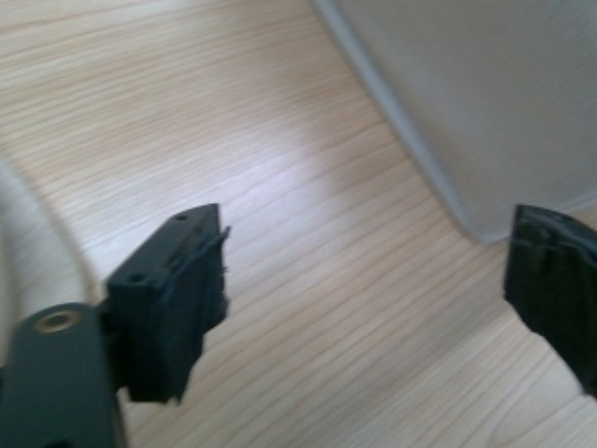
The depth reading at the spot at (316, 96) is 16.8 cm.
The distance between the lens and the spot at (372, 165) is 16.4 cm.
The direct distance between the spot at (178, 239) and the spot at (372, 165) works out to 10.3 cm.
